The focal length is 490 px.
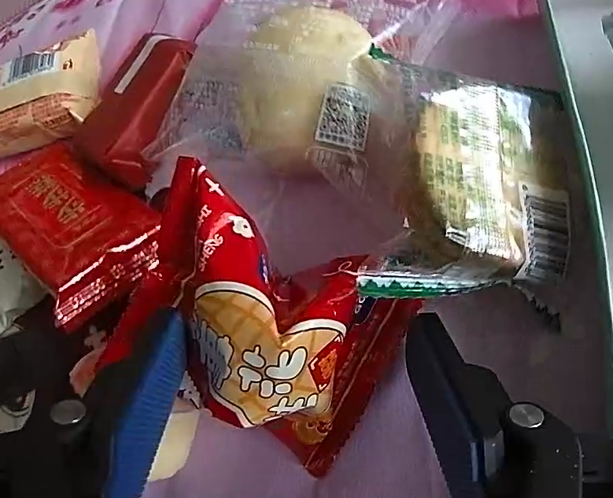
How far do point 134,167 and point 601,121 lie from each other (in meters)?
0.175

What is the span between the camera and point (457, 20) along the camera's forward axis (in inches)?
6.67

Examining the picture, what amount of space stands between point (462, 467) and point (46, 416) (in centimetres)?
7.2

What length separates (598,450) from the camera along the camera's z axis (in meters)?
0.071

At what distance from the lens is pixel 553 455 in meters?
0.066

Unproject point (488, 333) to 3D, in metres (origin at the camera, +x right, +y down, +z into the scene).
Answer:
(0.052, 0.025, 0.131)

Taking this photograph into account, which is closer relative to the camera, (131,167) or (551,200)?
(551,200)

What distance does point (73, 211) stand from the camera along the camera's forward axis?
183mm

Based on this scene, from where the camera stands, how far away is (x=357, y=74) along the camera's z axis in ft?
0.443

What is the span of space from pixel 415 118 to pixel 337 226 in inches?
2.04

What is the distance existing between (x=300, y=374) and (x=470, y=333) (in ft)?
0.179

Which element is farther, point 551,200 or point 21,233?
point 21,233

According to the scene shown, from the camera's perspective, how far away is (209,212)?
10.8 centimetres

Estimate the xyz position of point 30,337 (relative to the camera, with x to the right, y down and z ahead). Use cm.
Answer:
(-8.8, 3.1, 13.7)

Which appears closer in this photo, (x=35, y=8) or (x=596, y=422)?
(x=596, y=422)

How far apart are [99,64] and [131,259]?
135 millimetres

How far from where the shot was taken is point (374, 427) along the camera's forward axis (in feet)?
0.440

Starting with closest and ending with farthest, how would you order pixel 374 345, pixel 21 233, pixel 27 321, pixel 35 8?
pixel 374 345 → pixel 21 233 → pixel 27 321 → pixel 35 8

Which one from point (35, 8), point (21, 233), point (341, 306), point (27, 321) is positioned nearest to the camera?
point (341, 306)

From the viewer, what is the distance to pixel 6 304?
0.191 metres

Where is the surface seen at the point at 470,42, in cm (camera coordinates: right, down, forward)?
(6.3, -7.6, 16.4)

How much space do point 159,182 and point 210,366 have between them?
11.1cm

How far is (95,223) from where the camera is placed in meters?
0.178
